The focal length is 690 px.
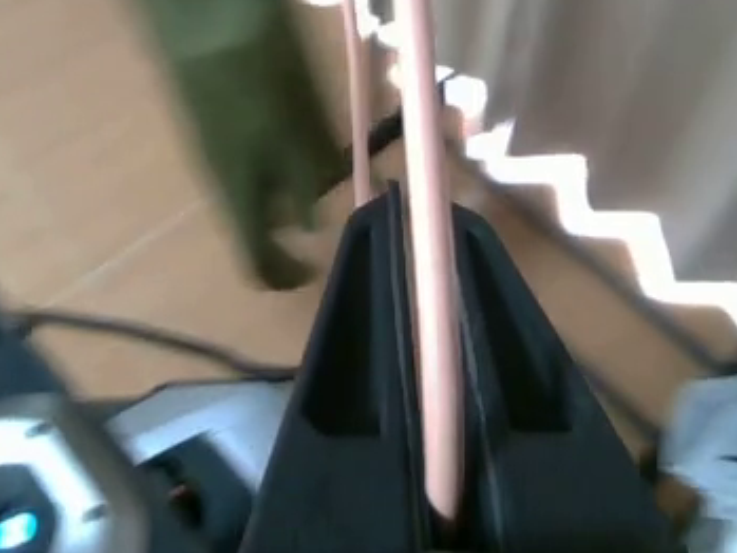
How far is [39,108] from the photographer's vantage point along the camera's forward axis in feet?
4.622

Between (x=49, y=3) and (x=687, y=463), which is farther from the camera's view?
(x=49, y=3)

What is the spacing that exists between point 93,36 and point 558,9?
1021 mm

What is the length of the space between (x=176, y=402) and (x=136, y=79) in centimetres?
81.5

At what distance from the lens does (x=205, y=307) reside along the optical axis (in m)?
1.197

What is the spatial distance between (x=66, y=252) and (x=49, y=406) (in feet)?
3.128

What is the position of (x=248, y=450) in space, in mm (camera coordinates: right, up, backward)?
(-144, -208, -837)

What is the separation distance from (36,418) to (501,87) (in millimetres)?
963

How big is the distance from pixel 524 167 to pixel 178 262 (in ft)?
2.107

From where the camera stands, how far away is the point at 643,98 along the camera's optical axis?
966 mm

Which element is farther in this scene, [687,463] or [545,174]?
[545,174]

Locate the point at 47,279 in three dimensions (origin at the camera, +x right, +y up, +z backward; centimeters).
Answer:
(-57.9, -0.6, -124.7)

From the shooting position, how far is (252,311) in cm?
118.7

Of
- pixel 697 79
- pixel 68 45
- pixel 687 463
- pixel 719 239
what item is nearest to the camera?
pixel 687 463

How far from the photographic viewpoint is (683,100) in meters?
0.908

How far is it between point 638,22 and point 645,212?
0.361 metres

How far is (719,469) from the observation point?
0.643 metres

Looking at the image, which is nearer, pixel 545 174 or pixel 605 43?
pixel 605 43

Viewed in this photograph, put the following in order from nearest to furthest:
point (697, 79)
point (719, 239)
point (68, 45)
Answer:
point (697, 79), point (719, 239), point (68, 45)

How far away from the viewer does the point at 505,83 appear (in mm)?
1148

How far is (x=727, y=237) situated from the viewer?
3.491 feet

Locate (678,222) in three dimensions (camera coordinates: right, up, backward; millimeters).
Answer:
(501, 87, -1114)

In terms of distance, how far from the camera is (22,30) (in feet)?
4.932
